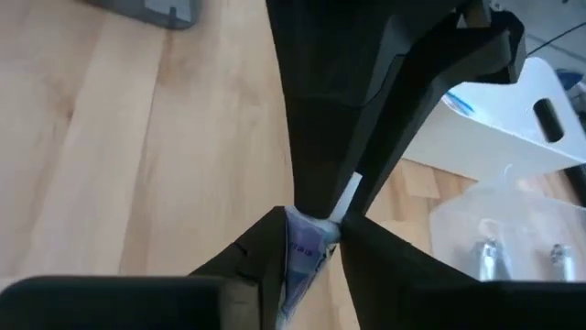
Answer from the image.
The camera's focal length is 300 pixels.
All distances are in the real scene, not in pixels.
- If I drew a straight line from point (x=55, y=83) to point (x=475, y=142), how long would it be?
- ~331 millimeters.
- How far are point (x=309, y=149) and point (x=337, y=206) from each other?
- ~21 millimeters.
- Is point (x=55, y=83) at a shallower depth than point (x=309, y=149)?
- No.
- Which one is more distant from the lens: point (x=337, y=206) or point (x=475, y=142)?
- Point (x=475, y=142).
- Which of the two, point (x=226, y=44) or point (x=308, y=15), is further from the camera?
- Point (x=226, y=44).
- Say the depth of point (x=201, y=284).
- ~35 millimeters.
- Measure how far point (x=201, y=284) and point (x=226, y=44) are from each other.
- ~282 millimeters.
